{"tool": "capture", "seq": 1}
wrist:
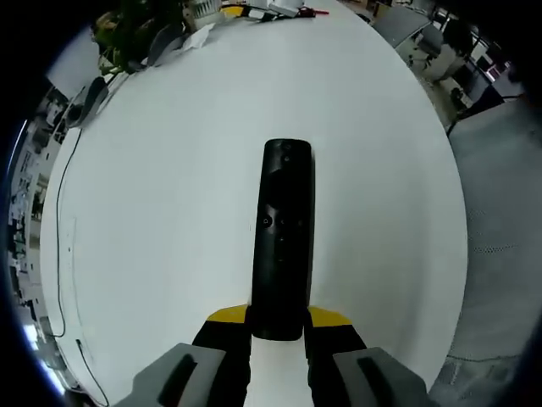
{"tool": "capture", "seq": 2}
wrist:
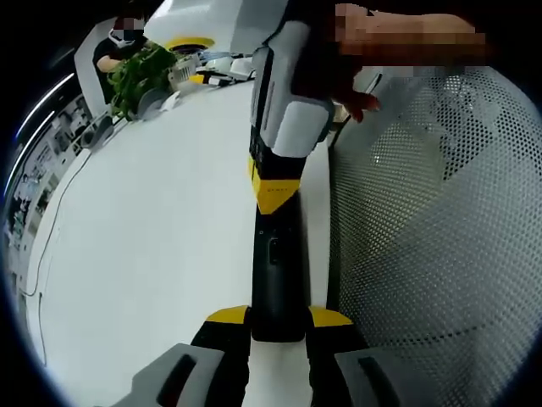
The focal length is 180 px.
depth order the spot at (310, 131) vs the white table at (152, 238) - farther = the white table at (152, 238)
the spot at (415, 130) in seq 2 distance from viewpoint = 94 mm
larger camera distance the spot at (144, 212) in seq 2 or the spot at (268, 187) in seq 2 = the spot at (144, 212) in seq 2
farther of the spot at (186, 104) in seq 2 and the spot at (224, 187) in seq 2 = the spot at (186, 104) in seq 2
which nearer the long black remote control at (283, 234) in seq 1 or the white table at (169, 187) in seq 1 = the long black remote control
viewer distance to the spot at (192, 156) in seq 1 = 149 mm
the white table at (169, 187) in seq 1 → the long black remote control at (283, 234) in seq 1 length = 117 mm
